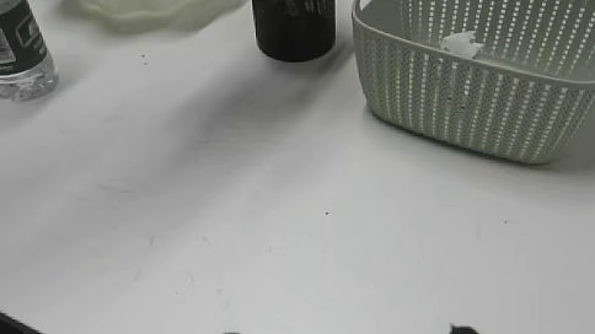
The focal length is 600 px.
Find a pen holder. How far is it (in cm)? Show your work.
Pixel: (293, 16)
Edges: (255, 21), (336, 21)
Span in pixels = 336 - 255 = 81 px
Real span: about 7.5 cm
Distance from the camera = focal length * real span / span in pixels = 600 * 7.5 / 81 = 55.6 cm
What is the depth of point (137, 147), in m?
0.491
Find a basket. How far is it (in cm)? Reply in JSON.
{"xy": [499, 96], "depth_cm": 43.2}
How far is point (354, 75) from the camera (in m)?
0.557
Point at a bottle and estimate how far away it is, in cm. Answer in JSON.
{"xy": [3, 36], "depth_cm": 47.7}
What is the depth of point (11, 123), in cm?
50.7
